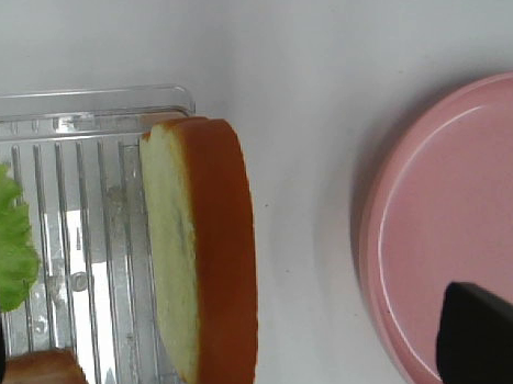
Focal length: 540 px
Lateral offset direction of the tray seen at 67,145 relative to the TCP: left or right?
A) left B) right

A

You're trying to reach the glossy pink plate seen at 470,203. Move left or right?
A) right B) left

A

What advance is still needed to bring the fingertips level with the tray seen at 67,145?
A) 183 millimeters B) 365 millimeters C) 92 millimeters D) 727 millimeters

A

